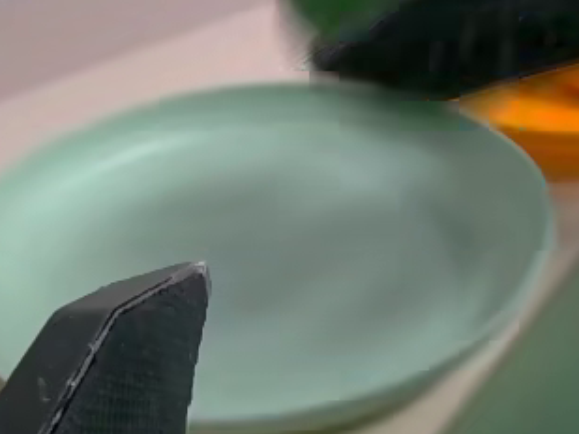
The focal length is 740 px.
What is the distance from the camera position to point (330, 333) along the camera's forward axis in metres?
0.217

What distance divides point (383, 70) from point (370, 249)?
107 mm

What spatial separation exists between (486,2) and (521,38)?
11 mm

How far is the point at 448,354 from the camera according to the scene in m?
0.181

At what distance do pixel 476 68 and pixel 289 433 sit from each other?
94 millimetres

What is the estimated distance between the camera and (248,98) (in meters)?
0.321

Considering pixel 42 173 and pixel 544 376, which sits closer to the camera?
pixel 544 376

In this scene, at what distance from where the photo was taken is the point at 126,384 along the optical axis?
0.078 m

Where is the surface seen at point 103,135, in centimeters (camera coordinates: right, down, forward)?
(-7.1, -3.2, 30.3)

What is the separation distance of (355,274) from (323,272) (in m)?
0.011

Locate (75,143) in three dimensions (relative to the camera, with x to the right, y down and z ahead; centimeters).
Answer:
(-8.0, -2.8, 29.6)

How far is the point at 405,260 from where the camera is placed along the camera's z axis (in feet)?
0.796

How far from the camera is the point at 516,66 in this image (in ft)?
0.478

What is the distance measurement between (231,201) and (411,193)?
0.222 feet

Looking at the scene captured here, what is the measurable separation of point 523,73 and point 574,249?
0.383 feet

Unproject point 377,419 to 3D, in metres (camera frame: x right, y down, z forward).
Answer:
(0.023, 0.053, 0.190)

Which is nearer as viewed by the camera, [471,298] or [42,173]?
[471,298]

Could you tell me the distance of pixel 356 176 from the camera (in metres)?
0.290

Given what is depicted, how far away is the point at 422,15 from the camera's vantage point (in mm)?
142

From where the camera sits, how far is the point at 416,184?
28.1 cm
